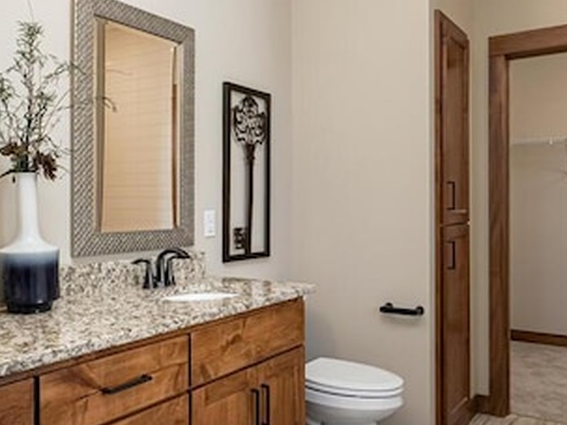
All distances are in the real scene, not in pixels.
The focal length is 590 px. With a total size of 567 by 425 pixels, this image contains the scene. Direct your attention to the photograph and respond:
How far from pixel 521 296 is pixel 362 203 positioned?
290 cm

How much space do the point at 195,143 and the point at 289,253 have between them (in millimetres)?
933

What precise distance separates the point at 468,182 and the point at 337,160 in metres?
0.83

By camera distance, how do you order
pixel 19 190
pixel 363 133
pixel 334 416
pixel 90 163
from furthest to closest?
pixel 363 133
pixel 334 416
pixel 90 163
pixel 19 190

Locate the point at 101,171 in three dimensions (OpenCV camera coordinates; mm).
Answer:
(-654, -151, 2084)

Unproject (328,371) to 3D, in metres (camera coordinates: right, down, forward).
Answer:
(0.19, 0.70, 2.67)

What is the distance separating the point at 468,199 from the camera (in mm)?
3391

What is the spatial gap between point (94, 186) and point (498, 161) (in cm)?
243

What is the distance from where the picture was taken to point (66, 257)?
1973 mm

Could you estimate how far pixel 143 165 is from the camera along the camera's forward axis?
227 cm

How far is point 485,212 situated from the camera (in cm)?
353

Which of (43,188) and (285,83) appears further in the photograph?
(285,83)

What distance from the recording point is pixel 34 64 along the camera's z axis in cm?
185

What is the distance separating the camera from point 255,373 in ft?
6.55

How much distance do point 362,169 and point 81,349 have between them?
1.96 metres

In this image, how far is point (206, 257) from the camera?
8.59 feet

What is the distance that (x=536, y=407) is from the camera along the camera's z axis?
3.67m

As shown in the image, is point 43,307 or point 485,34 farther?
point 485,34

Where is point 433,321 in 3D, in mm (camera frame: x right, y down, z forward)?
(710, 513, 2872)

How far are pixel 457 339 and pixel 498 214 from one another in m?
0.81

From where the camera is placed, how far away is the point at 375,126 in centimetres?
297

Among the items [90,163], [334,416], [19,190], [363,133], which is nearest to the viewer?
[19,190]

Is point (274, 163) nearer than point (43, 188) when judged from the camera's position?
No
